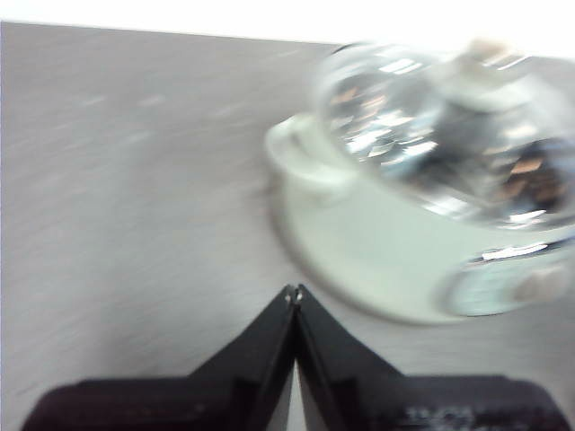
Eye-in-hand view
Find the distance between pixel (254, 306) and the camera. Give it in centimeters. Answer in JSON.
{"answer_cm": 33.8}
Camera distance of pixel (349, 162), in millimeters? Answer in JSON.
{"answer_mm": 269}
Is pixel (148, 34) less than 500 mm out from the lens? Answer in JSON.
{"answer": false}
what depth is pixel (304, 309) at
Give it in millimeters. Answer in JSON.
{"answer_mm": 110}
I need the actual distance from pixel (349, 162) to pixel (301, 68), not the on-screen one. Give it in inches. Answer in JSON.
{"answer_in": 17.3}
